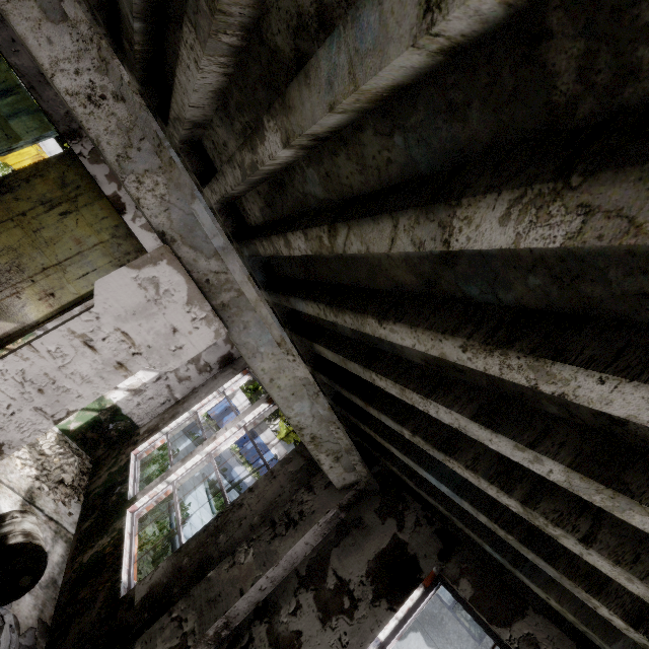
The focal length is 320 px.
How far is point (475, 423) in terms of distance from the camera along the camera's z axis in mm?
1533

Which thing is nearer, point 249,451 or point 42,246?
point 42,246

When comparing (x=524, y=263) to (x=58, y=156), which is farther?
(x=58, y=156)

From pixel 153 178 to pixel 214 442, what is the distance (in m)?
5.21

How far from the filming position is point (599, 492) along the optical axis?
44.6 inches

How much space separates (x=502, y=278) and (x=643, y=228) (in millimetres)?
523

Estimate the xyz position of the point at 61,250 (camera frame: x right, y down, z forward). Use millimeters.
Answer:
(-5825, -1628, 7184)

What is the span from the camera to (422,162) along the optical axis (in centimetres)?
112

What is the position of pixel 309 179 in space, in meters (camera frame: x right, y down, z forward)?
(-0.08, -0.78, 1.74)

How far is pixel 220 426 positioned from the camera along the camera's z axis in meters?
30.2

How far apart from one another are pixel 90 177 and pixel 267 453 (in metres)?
30.6

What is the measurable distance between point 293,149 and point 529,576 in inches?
119

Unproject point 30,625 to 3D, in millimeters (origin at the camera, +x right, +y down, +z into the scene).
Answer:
(-3735, 3826, 4129)

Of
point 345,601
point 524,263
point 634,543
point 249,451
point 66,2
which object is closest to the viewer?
point 524,263

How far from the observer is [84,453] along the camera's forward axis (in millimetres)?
7777

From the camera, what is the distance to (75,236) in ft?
23.8

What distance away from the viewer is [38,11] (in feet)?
6.31

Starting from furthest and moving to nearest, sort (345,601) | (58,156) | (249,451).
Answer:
(249,451), (58,156), (345,601)

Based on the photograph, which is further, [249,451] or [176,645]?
[249,451]

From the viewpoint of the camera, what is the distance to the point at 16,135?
25.8ft

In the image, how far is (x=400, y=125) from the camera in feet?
3.60

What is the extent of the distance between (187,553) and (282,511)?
161 centimetres

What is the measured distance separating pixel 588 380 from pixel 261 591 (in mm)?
3842
